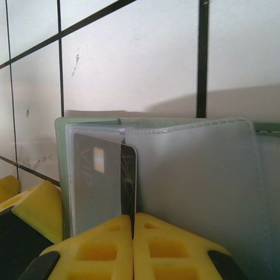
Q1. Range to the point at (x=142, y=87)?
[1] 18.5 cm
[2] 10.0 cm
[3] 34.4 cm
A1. 2

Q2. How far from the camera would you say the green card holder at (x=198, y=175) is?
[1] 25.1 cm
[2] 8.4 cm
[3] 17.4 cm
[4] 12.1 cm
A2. 2

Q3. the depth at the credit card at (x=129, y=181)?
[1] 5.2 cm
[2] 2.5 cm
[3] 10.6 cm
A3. 3

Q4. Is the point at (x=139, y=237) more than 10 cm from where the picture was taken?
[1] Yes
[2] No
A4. 2

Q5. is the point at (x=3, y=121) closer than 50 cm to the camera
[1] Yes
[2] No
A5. 1

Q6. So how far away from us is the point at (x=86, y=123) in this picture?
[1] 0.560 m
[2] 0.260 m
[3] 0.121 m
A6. 3

